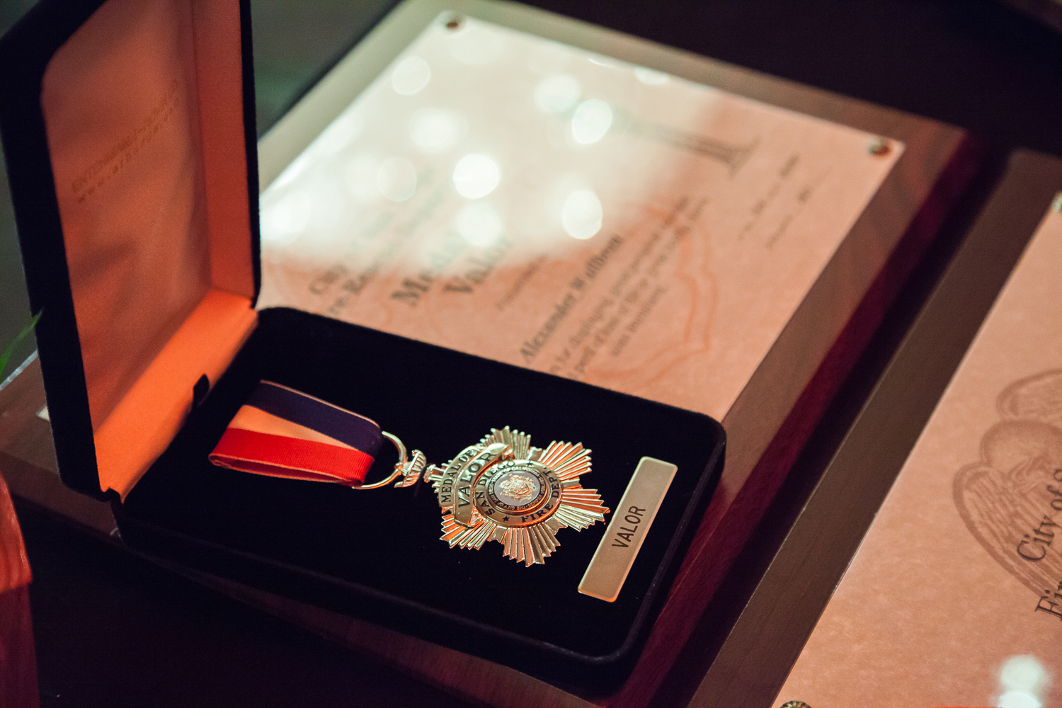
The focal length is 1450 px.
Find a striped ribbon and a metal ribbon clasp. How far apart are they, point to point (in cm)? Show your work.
Striped ribbon: pixel (297, 438), depth ≈ 43.3 cm
Metal ribbon clasp: pixel (401, 467), depth ≈ 43.5 cm
Difference across the image ≈ 3.2 cm
Depth difference = 43.5 - 43.3 = 0.2 cm
Distance = √(difference across the image² + depth difference²) = √(3.2² + 0.2²) = 3.2 cm
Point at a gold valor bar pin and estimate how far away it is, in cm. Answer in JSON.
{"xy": [628, 529], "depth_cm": 42.0}
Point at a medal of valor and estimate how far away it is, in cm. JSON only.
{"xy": [462, 486], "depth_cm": 43.1}
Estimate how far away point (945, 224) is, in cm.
56.5
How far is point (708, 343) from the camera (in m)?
0.51
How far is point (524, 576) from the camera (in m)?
0.41
